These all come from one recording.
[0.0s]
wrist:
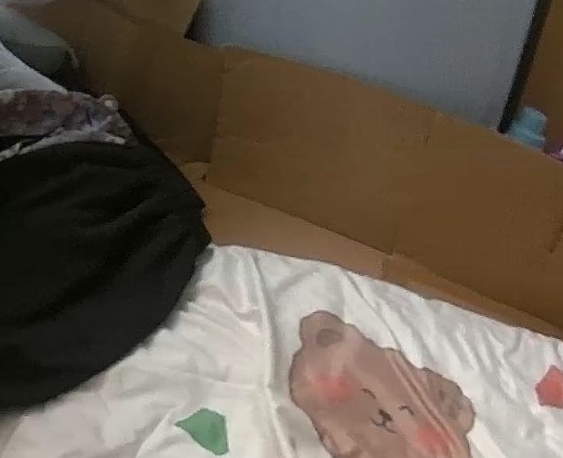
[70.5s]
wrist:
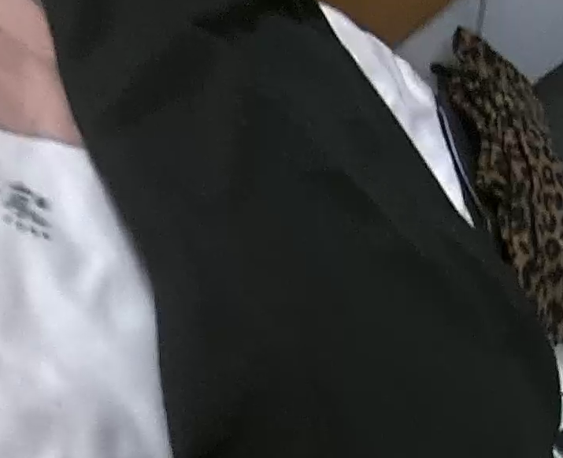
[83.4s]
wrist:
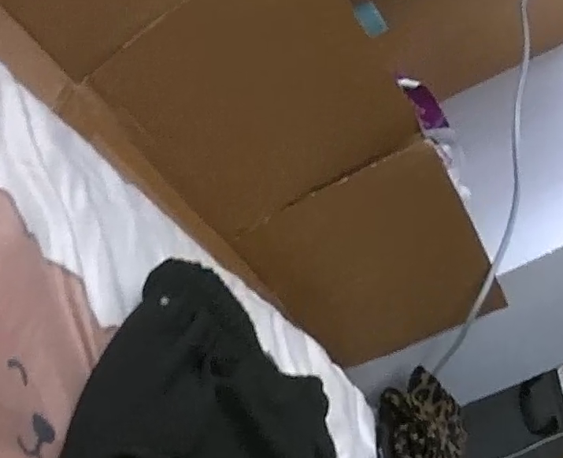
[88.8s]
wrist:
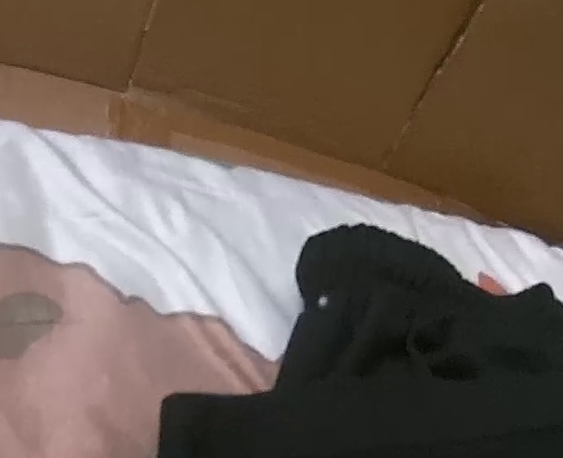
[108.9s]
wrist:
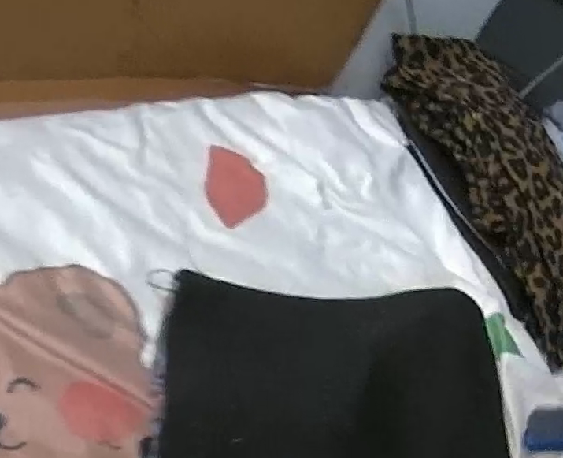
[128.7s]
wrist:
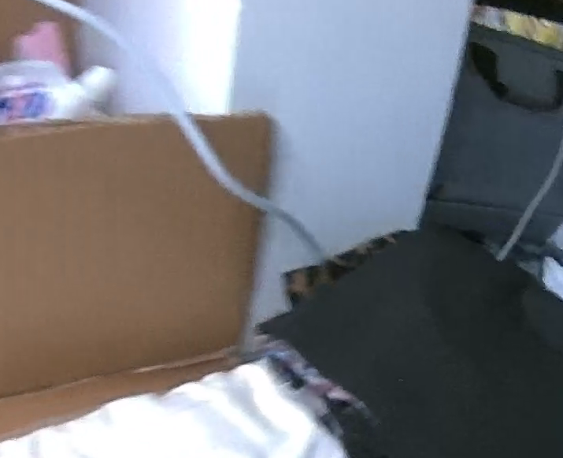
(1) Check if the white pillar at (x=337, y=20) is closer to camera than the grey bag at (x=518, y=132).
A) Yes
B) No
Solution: A
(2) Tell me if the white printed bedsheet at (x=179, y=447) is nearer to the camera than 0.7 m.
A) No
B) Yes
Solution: B
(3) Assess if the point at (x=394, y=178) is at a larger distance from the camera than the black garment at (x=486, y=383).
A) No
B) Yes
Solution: B
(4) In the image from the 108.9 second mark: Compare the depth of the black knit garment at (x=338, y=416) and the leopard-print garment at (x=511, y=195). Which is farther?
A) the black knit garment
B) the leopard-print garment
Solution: B
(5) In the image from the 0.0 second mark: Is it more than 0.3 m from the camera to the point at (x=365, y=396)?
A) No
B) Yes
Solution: B
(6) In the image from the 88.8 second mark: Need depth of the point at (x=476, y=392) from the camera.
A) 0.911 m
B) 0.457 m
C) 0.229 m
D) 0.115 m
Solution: C
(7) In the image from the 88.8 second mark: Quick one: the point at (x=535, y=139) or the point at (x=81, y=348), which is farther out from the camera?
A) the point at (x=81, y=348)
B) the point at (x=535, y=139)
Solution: B
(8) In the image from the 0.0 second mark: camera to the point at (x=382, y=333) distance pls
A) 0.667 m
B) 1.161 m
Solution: A
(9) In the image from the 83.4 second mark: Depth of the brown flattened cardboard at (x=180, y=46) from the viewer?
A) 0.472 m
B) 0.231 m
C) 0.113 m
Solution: A
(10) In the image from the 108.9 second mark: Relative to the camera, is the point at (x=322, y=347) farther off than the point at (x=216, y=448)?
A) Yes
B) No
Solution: A
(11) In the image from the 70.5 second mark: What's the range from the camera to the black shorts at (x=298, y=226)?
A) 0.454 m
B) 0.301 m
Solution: B
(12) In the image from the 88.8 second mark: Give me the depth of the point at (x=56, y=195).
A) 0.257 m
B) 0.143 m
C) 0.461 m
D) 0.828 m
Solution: A
